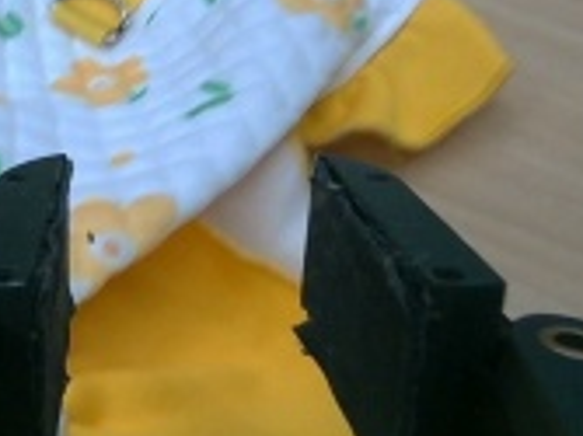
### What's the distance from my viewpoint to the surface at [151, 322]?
177 millimeters.

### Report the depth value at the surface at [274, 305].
184 millimeters.

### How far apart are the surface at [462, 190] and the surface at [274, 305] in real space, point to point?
66 millimeters.

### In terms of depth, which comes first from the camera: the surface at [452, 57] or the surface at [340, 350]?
The surface at [340, 350].

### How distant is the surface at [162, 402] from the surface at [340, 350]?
64 millimeters.

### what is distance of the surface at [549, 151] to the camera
226 millimeters.

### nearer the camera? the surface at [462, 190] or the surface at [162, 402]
The surface at [162, 402].

